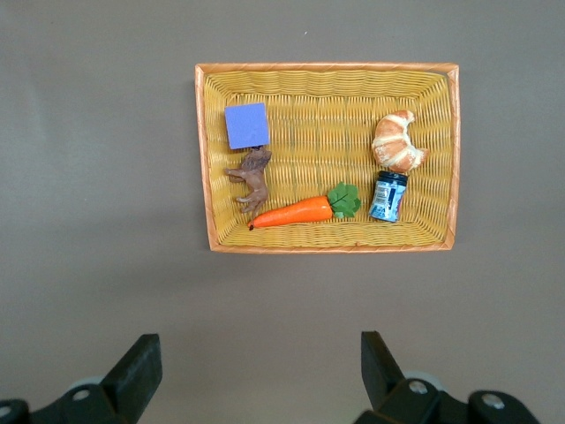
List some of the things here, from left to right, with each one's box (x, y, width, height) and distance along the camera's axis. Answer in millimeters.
yellow wicker basket: [195, 63, 265, 191], 559 mm
brown animal figurine: [224, 146, 48, 84], 547 mm
blue square block: [225, 103, 44, 46], 502 mm
orange carrot: [248, 182, 113, 48], 545 mm
blue jar: [369, 170, 39, 53], 539 mm
croissant: [372, 110, 57, 63], 530 mm

